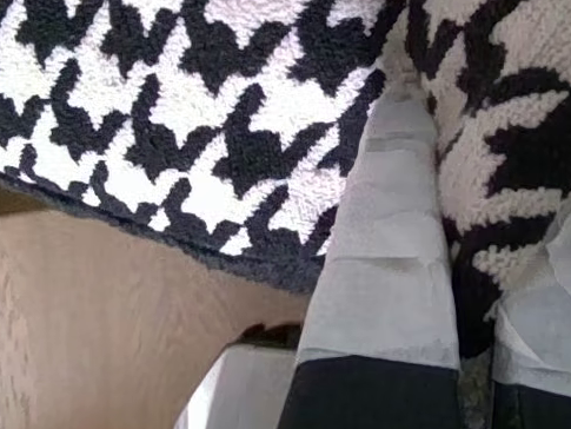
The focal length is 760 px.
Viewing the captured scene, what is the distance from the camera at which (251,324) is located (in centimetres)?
103.3

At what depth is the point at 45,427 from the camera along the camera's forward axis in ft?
4.401

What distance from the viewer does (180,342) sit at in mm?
1120

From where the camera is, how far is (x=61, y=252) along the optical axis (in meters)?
1.237

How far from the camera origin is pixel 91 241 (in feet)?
3.903

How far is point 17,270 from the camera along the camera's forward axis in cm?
131.0

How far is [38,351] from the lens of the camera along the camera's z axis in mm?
1318

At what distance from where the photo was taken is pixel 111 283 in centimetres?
118.4
